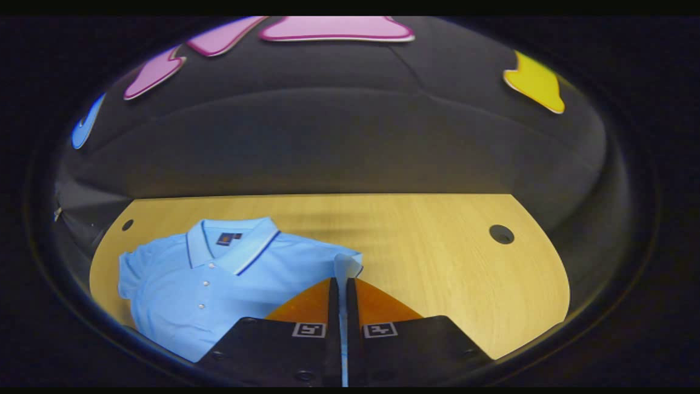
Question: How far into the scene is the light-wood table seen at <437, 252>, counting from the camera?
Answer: The depth is 9.5 in.

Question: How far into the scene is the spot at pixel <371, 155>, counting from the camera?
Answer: The depth is 10.8 in.

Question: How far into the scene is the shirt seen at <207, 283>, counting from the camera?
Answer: The depth is 6.5 in.

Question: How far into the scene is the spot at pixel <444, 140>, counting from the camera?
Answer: The depth is 9.5 in.

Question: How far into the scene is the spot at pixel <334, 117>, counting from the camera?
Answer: The depth is 8.3 in.

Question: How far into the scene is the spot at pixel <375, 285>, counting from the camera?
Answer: The depth is 8.0 in.

